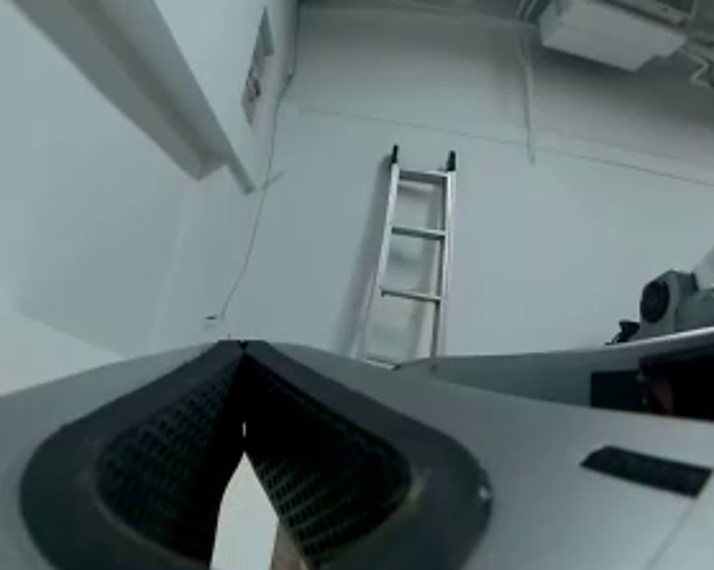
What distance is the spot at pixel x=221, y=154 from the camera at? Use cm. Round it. 165 cm
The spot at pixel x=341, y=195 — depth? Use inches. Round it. 97 in
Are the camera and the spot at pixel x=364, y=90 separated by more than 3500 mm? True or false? False
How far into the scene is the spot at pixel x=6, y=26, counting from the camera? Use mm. 358 mm
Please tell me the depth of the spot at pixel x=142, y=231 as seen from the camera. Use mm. 1201 mm
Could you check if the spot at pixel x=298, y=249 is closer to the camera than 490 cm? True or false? True
